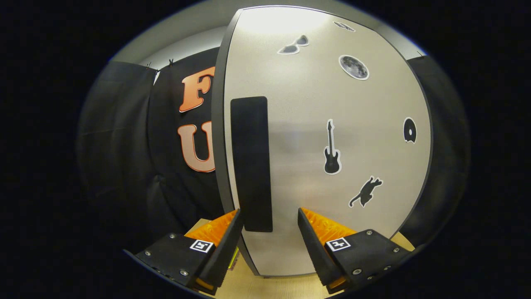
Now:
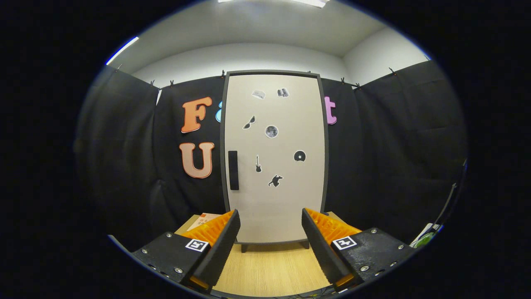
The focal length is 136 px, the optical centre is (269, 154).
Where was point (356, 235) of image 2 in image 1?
on the gripper
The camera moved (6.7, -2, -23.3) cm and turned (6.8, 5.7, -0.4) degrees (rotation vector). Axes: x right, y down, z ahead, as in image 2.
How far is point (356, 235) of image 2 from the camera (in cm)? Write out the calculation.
In image 1: it moves with the camera, so can't triangulate
Estimated depth ≈ 6.2 cm
